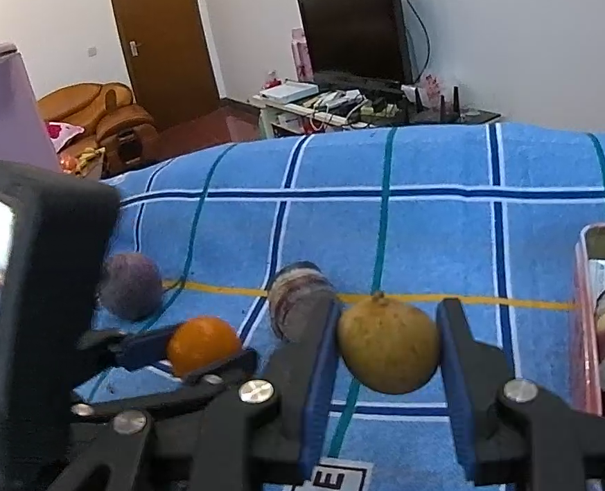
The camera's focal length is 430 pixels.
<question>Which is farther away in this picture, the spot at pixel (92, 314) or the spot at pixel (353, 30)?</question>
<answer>spot at pixel (353, 30)</answer>
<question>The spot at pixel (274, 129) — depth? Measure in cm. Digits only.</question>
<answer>252.6</answer>
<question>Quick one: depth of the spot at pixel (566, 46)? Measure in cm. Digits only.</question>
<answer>102.5</answer>
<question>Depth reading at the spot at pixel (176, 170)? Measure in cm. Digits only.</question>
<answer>38.9</answer>
